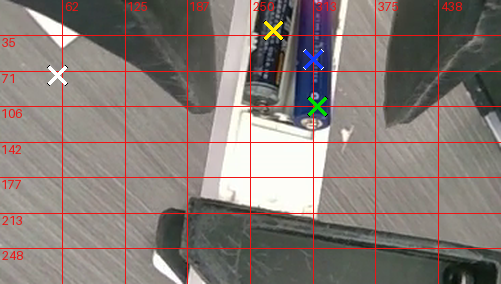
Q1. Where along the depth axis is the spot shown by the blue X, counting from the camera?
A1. 0.161 metres

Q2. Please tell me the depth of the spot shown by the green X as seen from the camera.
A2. 0.156 metres

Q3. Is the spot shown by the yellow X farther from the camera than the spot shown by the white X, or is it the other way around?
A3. the spot shown by the white X

